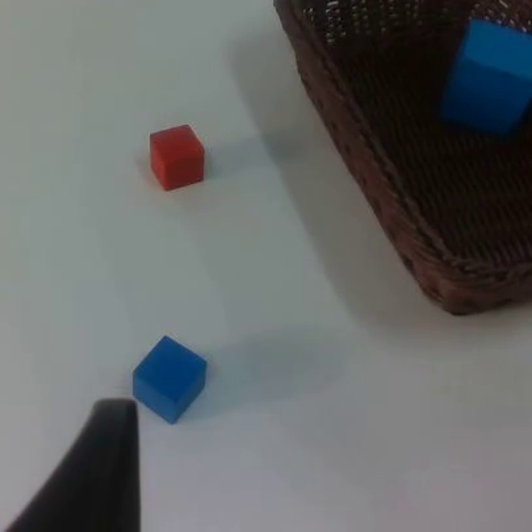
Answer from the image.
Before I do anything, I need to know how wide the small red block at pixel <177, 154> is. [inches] 1.5 in
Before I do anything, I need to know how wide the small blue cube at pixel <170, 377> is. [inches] 1.4 in
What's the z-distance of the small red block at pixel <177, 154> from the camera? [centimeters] Roughly 52.7 cm.
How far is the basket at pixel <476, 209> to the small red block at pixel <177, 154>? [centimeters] It comes to 19.3 cm.
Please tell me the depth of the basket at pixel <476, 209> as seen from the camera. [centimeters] I'd say 51.7 cm.
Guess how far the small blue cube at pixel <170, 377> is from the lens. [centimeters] The depth is 42.0 cm.
